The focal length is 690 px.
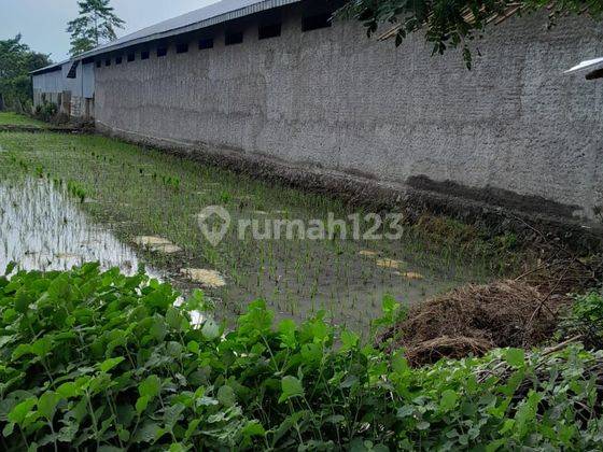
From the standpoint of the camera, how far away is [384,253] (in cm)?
754

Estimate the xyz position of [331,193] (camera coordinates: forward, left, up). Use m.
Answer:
(10.78, -0.46, 0.51)

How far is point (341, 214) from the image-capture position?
377 inches

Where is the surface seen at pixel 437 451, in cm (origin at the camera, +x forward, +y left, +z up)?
(209, -41, -68)

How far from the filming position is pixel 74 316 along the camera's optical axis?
228 cm

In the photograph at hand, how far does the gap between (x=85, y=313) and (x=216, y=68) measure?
1334 centimetres

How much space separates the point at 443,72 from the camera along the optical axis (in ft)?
28.0

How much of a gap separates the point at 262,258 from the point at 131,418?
5.19m

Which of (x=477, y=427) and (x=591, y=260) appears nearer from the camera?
(x=477, y=427)

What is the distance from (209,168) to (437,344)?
36.3 feet

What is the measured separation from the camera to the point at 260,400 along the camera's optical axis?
2.18m

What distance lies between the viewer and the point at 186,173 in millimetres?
13949

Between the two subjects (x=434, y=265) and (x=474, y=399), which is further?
(x=434, y=265)

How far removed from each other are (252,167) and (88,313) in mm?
11166

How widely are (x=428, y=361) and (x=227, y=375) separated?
216 cm

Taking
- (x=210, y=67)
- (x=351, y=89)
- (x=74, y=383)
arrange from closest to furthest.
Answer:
(x=74, y=383), (x=351, y=89), (x=210, y=67)

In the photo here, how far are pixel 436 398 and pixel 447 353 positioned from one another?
195 cm

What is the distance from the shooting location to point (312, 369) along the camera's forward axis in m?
2.24

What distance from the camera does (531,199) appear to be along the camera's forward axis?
7.30 meters

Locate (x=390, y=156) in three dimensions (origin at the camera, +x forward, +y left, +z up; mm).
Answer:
(9588, -1228, 960)

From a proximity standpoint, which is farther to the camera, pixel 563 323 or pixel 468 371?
pixel 563 323

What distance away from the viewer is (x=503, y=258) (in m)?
7.07

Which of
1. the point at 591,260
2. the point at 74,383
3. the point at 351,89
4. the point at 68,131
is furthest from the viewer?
the point at 68,131
